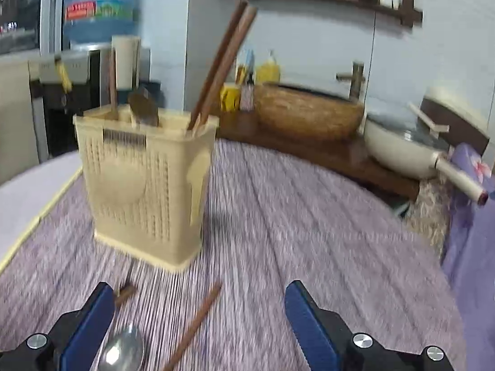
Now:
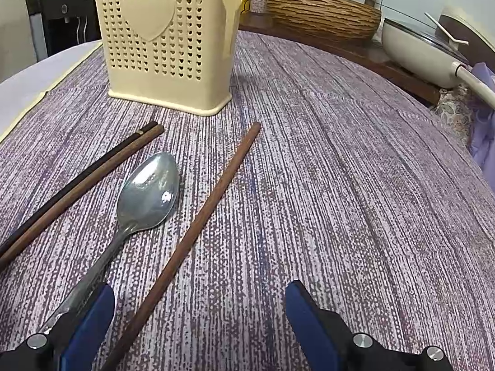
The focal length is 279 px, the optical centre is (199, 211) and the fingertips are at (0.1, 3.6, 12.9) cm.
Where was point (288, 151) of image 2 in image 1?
[242, 312]
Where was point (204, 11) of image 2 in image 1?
[171, 187]
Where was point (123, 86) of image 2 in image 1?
[106, 231]
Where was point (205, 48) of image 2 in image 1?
[173, 216]
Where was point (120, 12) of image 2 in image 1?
[100, 169]
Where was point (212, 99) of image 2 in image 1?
[181, 256]
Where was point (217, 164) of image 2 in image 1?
[178, 329]
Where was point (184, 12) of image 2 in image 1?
[154, 184]
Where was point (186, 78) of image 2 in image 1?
[158, 237]
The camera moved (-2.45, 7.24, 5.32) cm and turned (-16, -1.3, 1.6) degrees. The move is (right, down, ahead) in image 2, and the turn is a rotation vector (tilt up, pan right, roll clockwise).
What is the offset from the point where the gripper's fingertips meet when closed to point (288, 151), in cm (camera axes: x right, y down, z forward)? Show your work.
Same point in image 1: (242, 312)
Lens distortion: too large to triangulate
Depth by eye ≈ 21.8 cm
Right of the camera ≈ 7.4 cm
Down from the camera ≈ -5.0 cm
Offset = (right, down, depth) − fingertips = (7.4, -5.0, 21.8) − (0.1, 3.6, 12.9) = (7.3, -8.6, 8.9) cm
Between the fingers? no
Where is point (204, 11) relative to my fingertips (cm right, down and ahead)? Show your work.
Same point in image 1: (171, 187)
Lens distortion: too large to triangulate
Depth by eye ≈ 17.8 cm
Right of the camera ≈ 0.4 cm
Down from the camera ≈ -15.7 cm
Offset = (right, down, depth) − fingertips = (0.4, -15.7, 17.8) − (0.1, 3.6, 12.9) = (0.3, -19.3, 4.9) cm
Between the fingers? no
